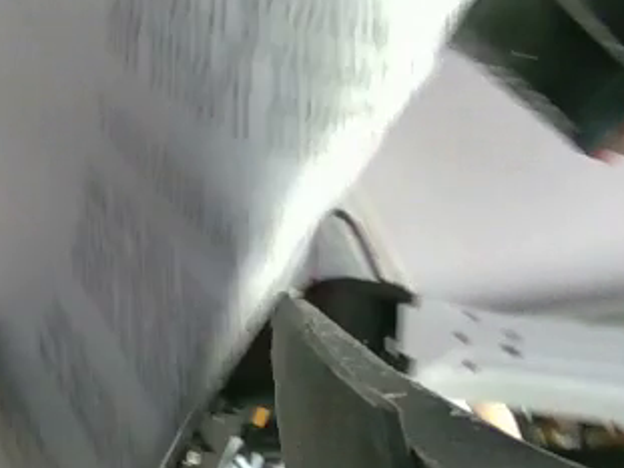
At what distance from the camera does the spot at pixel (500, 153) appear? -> 0.851 metres
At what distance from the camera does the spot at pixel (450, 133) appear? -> 0.852 metres
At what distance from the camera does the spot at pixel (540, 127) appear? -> 0.824 metres
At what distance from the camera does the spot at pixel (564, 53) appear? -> 0.246 metres
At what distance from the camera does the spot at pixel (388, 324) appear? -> 0.574 metres
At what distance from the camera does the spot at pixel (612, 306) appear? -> 0.882 metres
